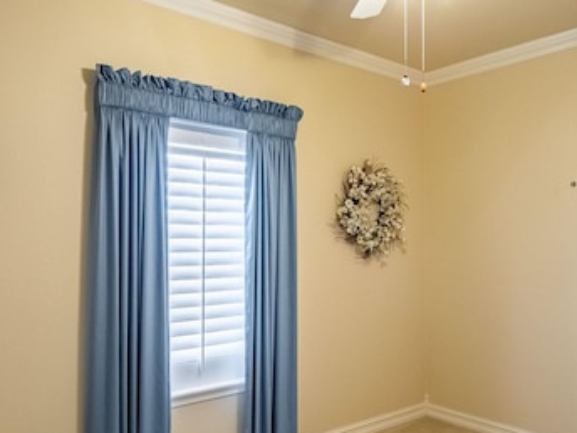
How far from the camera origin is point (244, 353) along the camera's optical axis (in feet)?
10.6

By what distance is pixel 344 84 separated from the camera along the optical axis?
391 centimetres

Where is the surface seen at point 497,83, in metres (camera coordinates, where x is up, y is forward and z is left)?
(0.94, 3.99, -1.49)

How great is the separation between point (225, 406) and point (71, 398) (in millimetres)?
891

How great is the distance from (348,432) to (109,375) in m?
1.84

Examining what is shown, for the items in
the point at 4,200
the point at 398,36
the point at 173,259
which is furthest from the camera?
the point at 398,36

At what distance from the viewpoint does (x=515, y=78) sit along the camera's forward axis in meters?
3.87

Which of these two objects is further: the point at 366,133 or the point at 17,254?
the point at 366,133

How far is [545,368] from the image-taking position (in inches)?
142

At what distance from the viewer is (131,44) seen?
9.70 ft

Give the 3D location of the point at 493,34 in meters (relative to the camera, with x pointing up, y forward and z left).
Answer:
(1.16, 3.59, -1.31)

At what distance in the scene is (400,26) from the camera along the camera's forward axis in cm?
351

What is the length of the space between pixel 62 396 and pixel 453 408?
111 inches

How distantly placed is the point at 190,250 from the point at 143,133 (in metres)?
0.68

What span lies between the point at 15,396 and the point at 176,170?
1.34 meters

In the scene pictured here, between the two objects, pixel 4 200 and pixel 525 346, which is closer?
pixel 4 200

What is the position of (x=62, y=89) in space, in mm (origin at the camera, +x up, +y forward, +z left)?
(597, 2721, 1069)

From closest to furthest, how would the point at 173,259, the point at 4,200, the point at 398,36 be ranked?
the point at 4,200 → the point at 173,259 → the point at 398,36

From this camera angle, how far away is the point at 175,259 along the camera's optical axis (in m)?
3.02

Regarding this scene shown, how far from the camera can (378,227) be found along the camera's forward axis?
3.93 meters

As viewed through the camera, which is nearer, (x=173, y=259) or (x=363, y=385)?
(x=173, y=259)

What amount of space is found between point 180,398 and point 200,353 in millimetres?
261

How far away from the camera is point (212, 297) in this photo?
3.16 metres
